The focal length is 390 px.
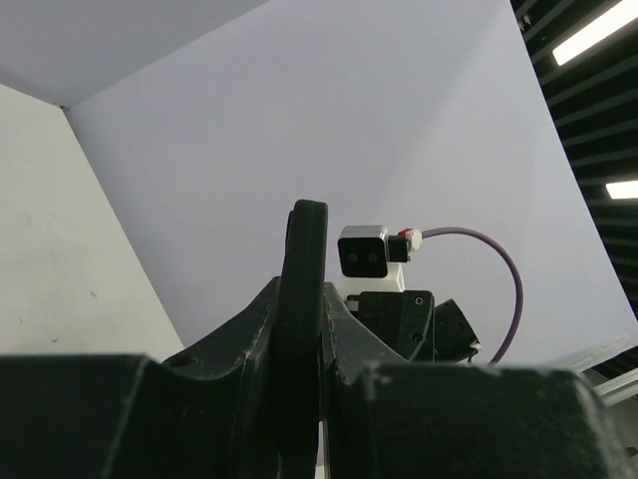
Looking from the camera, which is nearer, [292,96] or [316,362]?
[316,362]

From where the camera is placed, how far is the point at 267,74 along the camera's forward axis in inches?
32.31

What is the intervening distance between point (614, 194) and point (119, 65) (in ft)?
9.234

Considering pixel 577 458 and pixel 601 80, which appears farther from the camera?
pixel 601 80

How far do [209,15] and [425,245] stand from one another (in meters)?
0.641

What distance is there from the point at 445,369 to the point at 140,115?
926 mm

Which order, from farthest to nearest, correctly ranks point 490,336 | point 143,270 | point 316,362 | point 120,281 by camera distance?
point 490,336 > point 143,270 > point 120,281 > point 316,362

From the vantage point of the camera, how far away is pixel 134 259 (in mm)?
778

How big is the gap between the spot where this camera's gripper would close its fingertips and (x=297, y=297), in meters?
0.046

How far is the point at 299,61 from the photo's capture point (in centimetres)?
82.0

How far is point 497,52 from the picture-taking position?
0.829 m

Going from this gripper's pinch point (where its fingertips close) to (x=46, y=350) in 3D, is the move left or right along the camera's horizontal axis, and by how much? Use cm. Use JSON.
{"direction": "left", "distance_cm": 33.0}

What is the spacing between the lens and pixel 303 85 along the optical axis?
82.4 centimetres

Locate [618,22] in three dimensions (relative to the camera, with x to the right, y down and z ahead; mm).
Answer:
(1480, -1085, 1906)

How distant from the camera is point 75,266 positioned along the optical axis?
601 mm

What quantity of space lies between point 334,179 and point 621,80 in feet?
7.092

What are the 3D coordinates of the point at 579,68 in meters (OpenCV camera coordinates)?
(1.565, -1.045, 2.307)

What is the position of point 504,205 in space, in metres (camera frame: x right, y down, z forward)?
(0.414, -0.085, 0.858)

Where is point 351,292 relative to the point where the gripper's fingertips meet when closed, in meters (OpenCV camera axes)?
(0.035, 0.025, 0.191)

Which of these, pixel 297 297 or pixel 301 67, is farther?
pixel 301 67

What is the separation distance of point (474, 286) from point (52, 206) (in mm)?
825

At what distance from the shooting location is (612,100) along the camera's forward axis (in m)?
2.165

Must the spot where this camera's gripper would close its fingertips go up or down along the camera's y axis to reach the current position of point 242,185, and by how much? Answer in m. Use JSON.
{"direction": "up", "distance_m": 0.142}

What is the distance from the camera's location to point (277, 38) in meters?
0.816

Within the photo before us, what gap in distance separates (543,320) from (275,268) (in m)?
0.612

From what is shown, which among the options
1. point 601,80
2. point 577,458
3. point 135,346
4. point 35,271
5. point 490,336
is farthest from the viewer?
point 601,80

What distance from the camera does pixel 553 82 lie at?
8.339 ft
